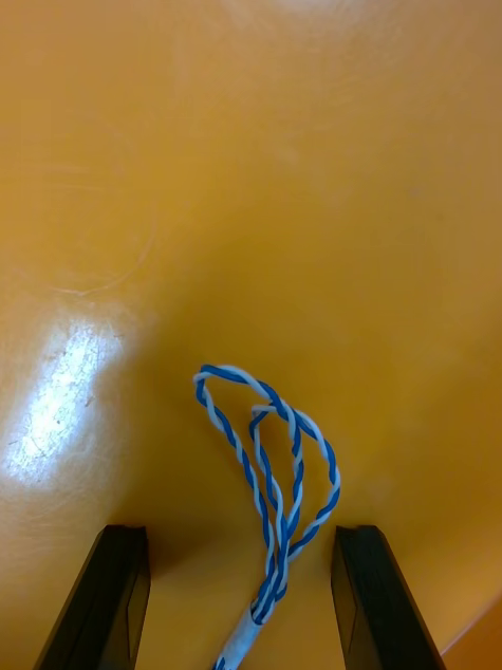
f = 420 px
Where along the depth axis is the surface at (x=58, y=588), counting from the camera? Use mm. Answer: About 107 millimetres.
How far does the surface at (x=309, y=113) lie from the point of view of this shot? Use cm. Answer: About 7.3 centimetres.
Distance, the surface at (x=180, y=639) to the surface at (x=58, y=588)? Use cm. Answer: About 3.6 centimetres.
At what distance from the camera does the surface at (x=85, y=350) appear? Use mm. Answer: About 86 millimetres.
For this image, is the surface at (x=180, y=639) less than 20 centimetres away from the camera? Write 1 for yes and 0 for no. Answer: 1
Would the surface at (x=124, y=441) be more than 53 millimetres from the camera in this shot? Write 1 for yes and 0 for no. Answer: 1
